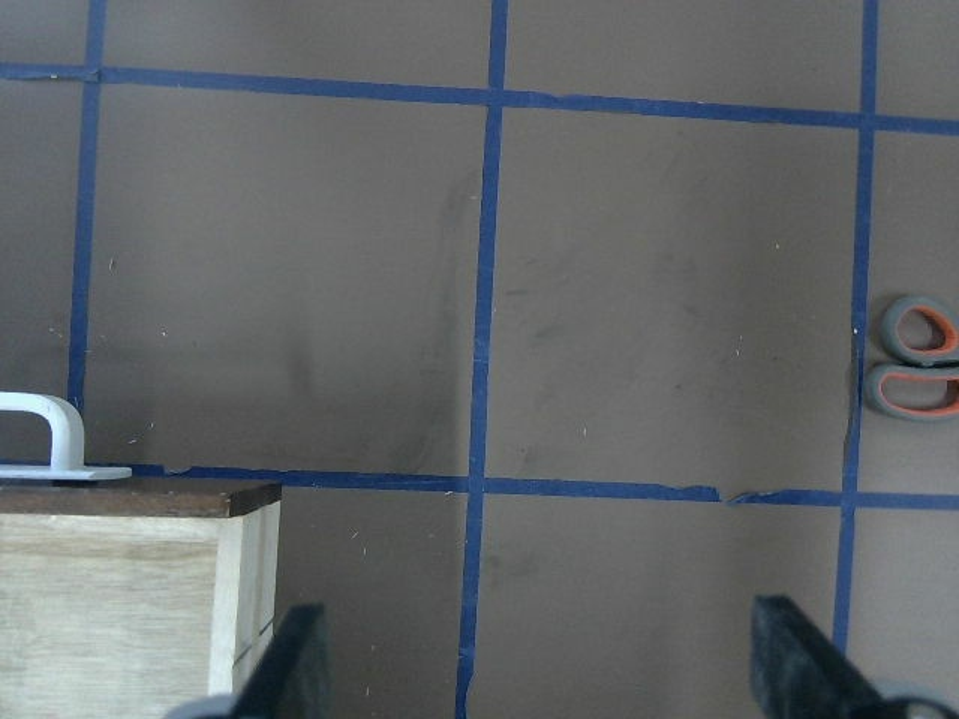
If I draw an arrow from the scissors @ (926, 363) to the gripper, does it point left or right?

Left.

From the camera's view, would pushing the white plastic bar handle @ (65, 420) on its right side make it slide toward the scissors?

No.

If the camera focused exactly on the scissors, would the white plastic bar handle be blurred because it lies in front of the focus or behind the focus?

In front of the focus.

If the gripper slid straight sideways into the white plastic bar handle, which side of the white plastic bar handle, as the camera sees it, would not take the hit, right or left?

Left.

